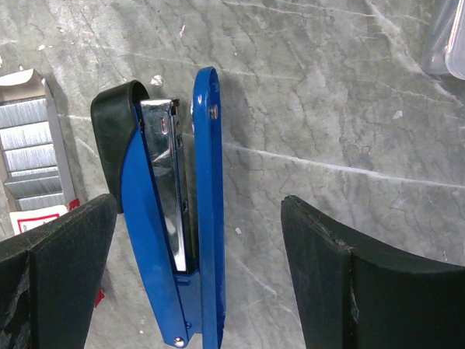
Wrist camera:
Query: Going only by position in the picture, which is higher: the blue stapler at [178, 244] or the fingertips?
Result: the fingertips
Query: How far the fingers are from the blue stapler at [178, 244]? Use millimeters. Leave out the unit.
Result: 40
